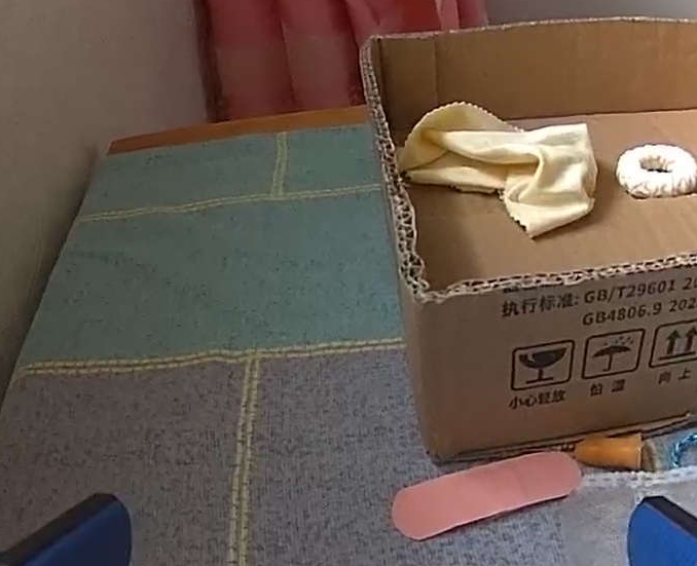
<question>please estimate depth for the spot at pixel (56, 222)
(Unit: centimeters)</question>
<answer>42.5 cm.</answer>
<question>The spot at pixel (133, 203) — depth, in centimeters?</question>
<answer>43.4 cm.</answer>
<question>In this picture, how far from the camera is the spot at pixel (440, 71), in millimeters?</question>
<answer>431 mm.</answer>
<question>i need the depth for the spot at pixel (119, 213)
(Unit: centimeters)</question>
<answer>42.7 cm.</answer>
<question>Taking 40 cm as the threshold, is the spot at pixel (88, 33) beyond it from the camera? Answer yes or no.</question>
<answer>Yes.</answer>
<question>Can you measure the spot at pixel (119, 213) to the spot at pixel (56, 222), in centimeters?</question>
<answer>4.0 cm.</answer>
